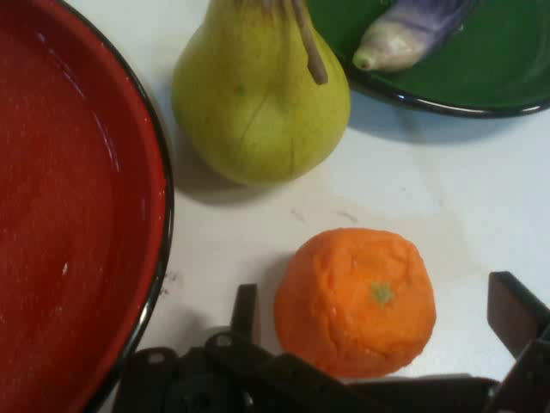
Find the distance between the yellow-green pear located at <258, 95> and the camera.
19.4 cm.

What's the z-distance of point <382, 125> from the camera?
27.9 cm.

If you measured from the camera, how much farther would the glossy red plate located at <69, 215> be than the small round orange fruit located at <357, 302>?
3.7 cm.

How far into the scene is point <513, 181>, counting from the camera?
28.2 cm.

Check which of point <198, 152> and point <424, 28> is farther from the camera.
Point <424, 28>.

Which of point <479, 280> or point <29, 384> is the shorter distance from the camera?
Point <29, 384>.

Find the depth of point <352, 202>.
25.8 cm.

